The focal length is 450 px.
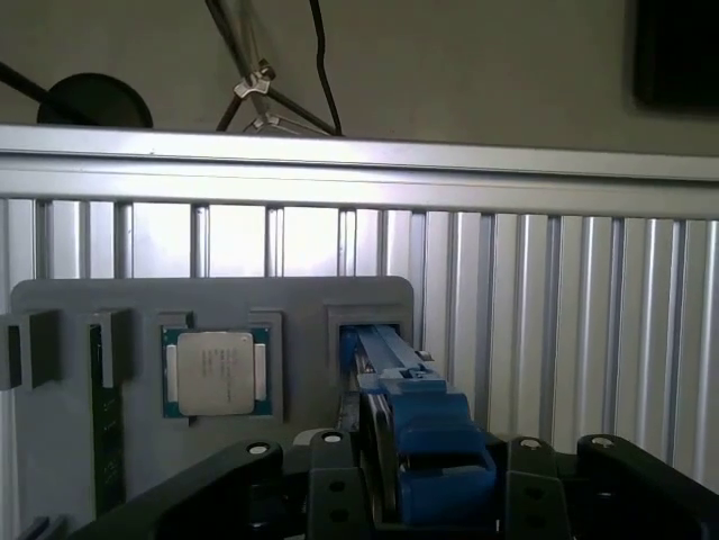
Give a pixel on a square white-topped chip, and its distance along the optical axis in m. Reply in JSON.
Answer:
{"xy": [216, 372], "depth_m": 0.221}

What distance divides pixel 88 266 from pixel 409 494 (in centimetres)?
21.2

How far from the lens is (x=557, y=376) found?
0.850 ft

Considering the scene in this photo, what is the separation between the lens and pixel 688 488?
0.292 feet

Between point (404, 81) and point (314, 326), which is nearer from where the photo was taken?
point (314, 326)

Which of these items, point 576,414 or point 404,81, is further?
point 404,81

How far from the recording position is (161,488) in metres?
0.087

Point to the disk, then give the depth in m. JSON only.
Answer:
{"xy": [418, 442], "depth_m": 0.102}

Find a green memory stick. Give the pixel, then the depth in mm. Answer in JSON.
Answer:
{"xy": [107, 451], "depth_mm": 215}

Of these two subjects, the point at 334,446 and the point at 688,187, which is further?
the point at 688,187

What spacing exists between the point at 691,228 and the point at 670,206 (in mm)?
19

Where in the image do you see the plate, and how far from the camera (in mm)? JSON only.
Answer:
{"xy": [294, 307], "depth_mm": 237}

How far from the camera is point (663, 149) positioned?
1.078 metres

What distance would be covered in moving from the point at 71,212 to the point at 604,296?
0.301 metres

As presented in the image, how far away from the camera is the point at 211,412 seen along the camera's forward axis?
0.223 m

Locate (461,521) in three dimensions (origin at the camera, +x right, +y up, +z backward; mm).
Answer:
(22, -52, -94)

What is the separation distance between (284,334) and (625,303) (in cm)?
20.1

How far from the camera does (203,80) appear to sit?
0.990 meters

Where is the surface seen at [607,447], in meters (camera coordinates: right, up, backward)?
(0.059, -0.041, -0.105)

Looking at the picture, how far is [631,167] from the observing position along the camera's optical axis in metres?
0.261

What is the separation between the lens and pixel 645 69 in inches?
41.37
